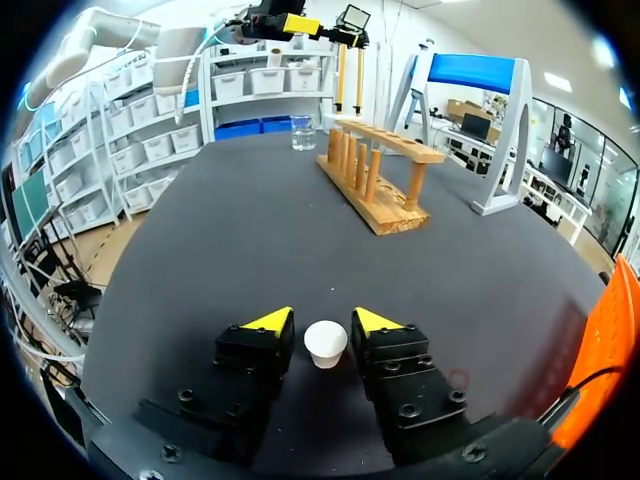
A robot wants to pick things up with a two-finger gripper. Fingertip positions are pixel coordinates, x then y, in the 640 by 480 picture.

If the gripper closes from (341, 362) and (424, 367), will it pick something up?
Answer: No

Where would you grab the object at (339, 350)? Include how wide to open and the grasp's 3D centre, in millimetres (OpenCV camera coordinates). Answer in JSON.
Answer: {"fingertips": [[288, 350], [361, 349]], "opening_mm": 42, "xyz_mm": [0, 67, 108]}

